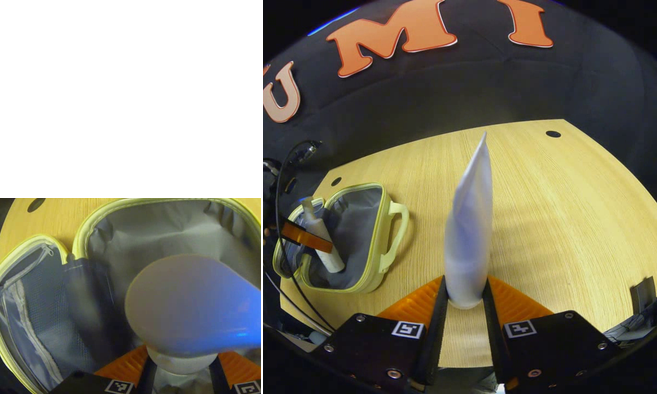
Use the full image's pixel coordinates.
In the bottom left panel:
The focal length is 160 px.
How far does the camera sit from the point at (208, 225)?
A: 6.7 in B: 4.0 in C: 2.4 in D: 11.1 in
A
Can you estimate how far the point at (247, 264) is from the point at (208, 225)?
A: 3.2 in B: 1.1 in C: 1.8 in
A
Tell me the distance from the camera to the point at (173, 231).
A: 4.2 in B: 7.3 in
B
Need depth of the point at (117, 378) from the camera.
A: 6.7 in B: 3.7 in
B
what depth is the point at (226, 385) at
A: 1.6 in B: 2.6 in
B
